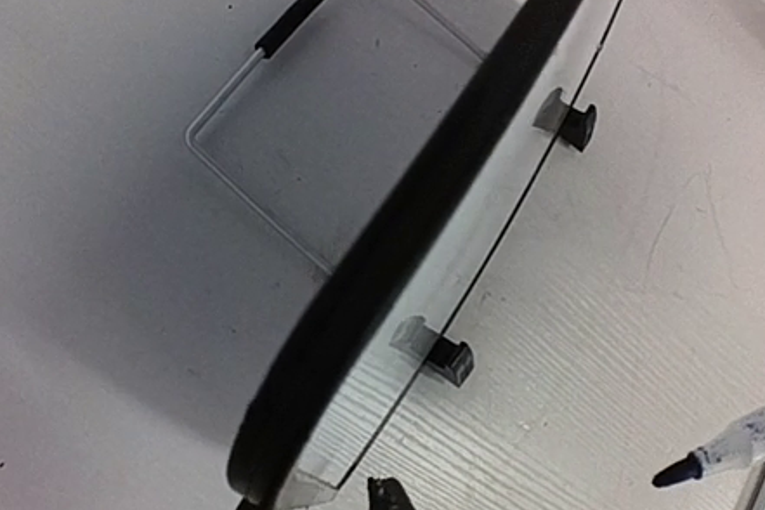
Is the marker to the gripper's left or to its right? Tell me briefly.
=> Right, that's it.
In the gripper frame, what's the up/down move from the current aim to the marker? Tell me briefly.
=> A correction of 27 millimeters up.
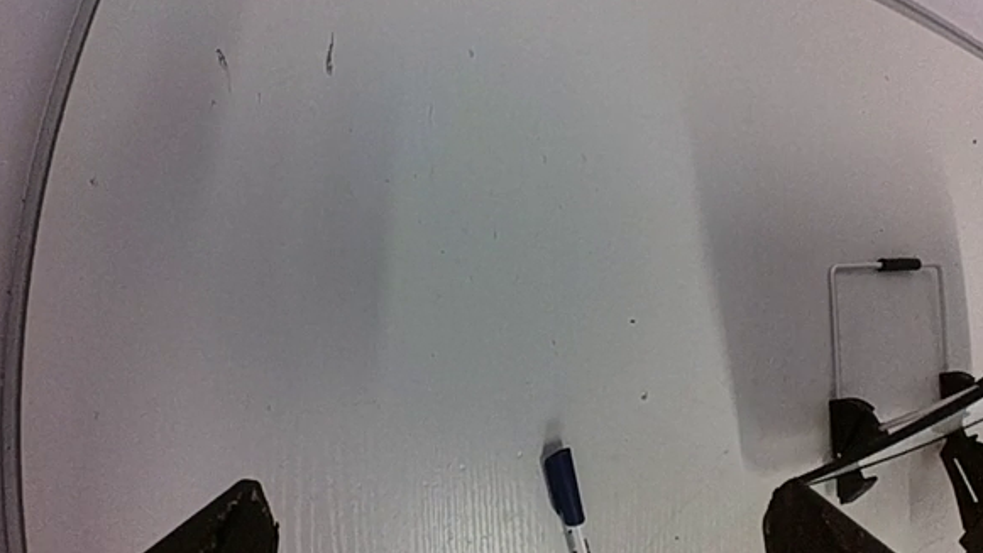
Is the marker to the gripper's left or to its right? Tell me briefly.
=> Right, that's it.
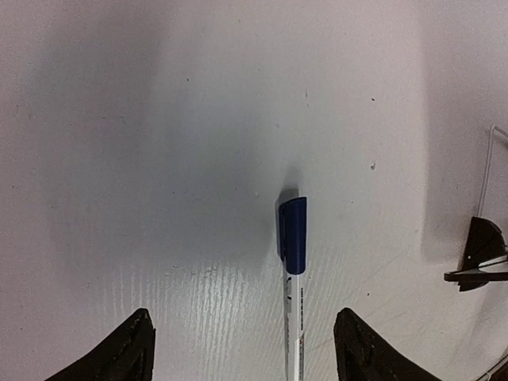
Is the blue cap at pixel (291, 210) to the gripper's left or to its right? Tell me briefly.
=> Right, that's it.
